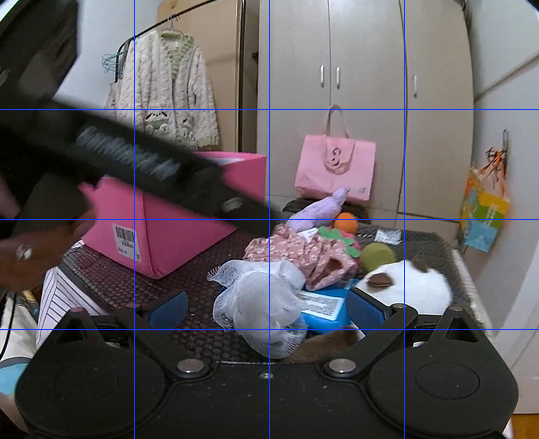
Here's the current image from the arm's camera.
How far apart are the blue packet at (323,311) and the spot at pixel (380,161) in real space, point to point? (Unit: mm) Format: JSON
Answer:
{"value_mm": 1024}
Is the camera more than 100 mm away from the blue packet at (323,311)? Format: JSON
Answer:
{"value": true}
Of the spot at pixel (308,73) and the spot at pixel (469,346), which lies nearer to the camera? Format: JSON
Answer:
{"value": "spot at pixel (469,346)"}
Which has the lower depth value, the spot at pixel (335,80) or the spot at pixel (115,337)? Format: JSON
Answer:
{"value": "spot at pixel (115,337)"}
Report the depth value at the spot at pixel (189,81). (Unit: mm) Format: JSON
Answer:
{"value_mm": 1147}
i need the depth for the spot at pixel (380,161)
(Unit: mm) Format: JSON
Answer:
{"value_mm": 1057}
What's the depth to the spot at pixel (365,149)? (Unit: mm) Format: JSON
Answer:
{"value_mm": 983}
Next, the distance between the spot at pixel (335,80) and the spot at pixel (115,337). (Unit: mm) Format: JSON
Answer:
{"value_mm": 1211}
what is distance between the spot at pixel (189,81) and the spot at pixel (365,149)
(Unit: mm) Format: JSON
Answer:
{"value_mm": 926}
